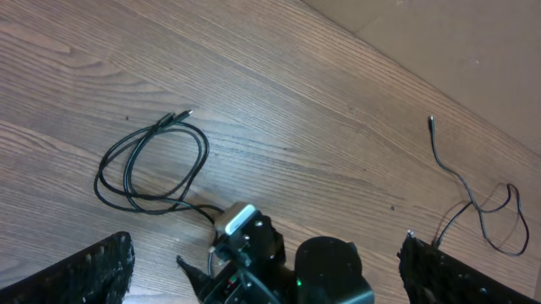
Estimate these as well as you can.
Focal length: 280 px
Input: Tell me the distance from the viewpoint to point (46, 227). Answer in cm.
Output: Approx. 36.2 centimeters
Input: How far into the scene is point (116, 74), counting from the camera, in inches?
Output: Approx. 15.5 inches
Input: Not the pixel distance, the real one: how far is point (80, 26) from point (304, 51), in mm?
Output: Approx. 349 millimeters
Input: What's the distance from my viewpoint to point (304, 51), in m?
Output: Approx. 0.499 meters
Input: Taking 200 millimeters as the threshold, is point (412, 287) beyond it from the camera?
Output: No
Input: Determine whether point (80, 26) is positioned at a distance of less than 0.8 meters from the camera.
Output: Yes
